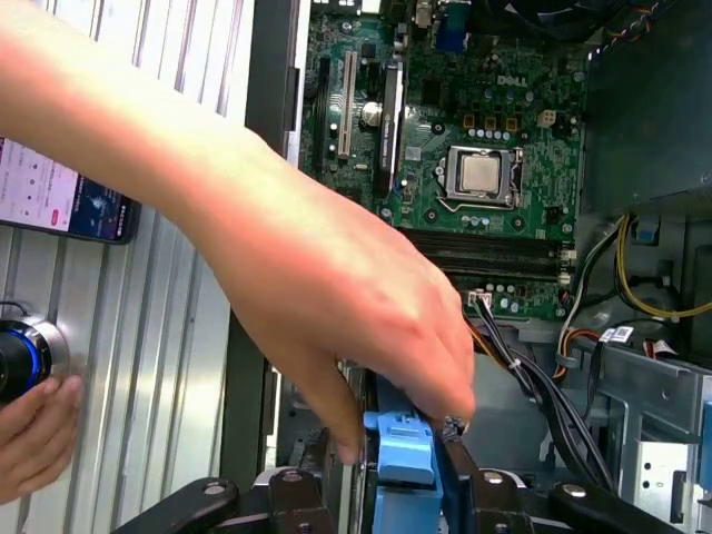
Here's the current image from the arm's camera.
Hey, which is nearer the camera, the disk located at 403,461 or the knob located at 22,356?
The disk.
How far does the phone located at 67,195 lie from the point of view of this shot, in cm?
36.7 cm.
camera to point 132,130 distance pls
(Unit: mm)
149 mm.
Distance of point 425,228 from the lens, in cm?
37.1 cm.
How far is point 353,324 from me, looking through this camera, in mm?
151 mm.
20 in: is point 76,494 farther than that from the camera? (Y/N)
N.
